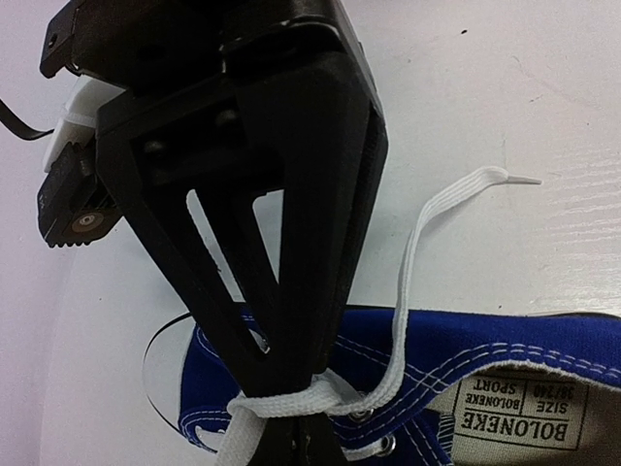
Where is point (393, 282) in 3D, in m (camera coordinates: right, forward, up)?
(0.044, 0.152, -0.027)

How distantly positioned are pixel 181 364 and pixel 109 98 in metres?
0.124

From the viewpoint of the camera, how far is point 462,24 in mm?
186

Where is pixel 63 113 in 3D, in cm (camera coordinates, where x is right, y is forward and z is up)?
(-8.6, 9.3, 4.1)

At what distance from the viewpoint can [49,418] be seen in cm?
32.4

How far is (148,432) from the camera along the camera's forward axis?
0.203 metres

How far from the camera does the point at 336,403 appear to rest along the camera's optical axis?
7.7 centimetres

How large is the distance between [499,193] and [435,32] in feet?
0.454

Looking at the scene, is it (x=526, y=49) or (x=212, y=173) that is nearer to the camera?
(x=212, y=173)

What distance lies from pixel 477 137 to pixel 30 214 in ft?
1.901

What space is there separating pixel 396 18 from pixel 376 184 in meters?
0.209

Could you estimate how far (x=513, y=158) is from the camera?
13.8cm

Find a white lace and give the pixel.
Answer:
(292,400)

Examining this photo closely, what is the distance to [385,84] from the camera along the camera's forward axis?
203 mm

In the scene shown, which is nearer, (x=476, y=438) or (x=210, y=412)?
(x=476, y=438)

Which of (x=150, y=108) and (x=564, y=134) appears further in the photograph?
(x=564, y=134)

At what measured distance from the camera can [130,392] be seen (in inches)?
9.15

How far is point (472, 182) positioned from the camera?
5.80 inches
